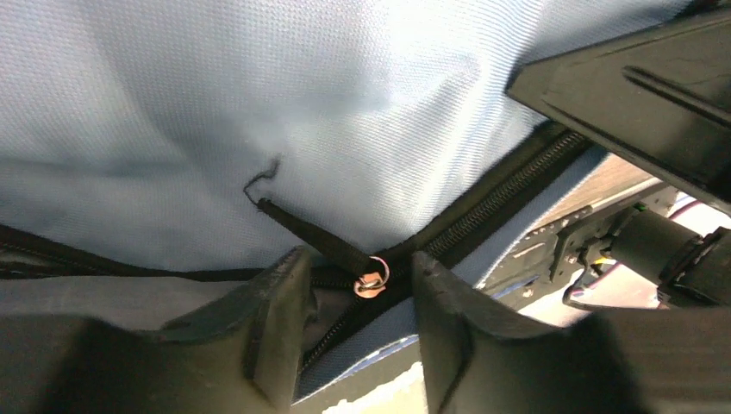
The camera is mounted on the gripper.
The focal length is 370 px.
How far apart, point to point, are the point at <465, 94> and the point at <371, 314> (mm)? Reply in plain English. Straight-line distance, the point at <465, 94> to the point at <371, 314>: 107 mm.
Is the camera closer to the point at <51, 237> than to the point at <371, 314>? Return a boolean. true
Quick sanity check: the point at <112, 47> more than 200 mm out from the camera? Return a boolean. false
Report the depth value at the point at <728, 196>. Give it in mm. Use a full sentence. The distance from the camera to the point at <728, 196> is 119 mm.
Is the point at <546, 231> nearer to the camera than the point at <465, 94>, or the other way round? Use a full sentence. In this photo, of the point at <465, 94> and the point at <546, 231>, the one closer to the camera is the point at <465, 94>.
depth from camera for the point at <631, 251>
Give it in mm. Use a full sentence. The point at <631, 251> appears at a camera distance of 372 mm.
